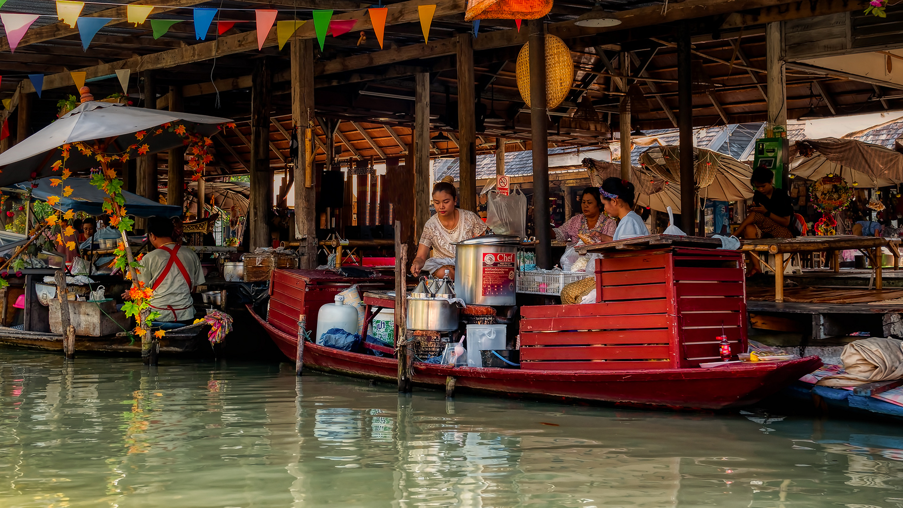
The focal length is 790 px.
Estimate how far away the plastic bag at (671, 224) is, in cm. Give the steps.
Endpoints: (669, 206), (669, 234)
Real span ≈ 21.7 cm
Span in the image = 234 - 206 = 28 px
Depth = focal length × real span / span in the image = 790 × 21.7 / 28 = 612.2 cm
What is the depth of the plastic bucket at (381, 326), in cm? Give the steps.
Endpoints: (389, 308), (389, 345)
Real span ≈ 36.2 cm
Span in the image = 345 - 308 = 37 px
Depth = focal length × real span / span in the image = 790 × 36.2 / 37 = 772.9 cm
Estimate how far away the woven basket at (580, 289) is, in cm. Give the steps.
Endpoints: (560, 297), (595, 286)
Real span ≈ 30.4 cm
Span in the image = √((595 - 560)² + (297 - 286)²) = 37 px
Depth = focal length × real span / span in the image = 790 × 30.4 / 37 = 649.1 cm
